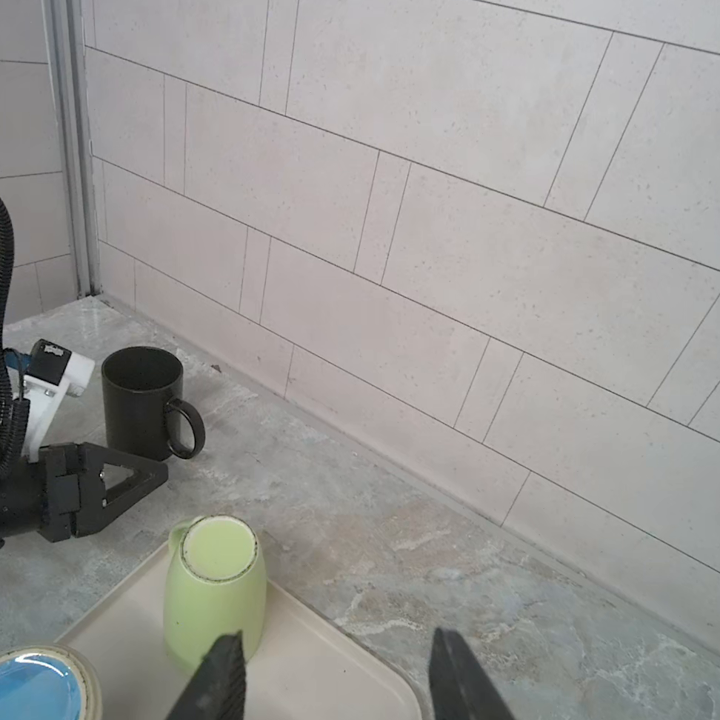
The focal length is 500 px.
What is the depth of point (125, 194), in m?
0.747
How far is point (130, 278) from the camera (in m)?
0.807
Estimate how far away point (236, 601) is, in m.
0.369
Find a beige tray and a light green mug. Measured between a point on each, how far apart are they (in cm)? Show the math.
Beige tray: pixel (334, 708), depth ~ 40.5 cm
Light green mug: pixel (215, 585), depth ~ 35.6 cm
Gap across the image ~ 14.1 cm
Depth gap = 40.5 - 35.6 = 4.9 cm
Distance = sqrt(gap across the image**2 + depth gap**2) = sqrt(14.1**2 + 4.9**2) = 14.9 cm
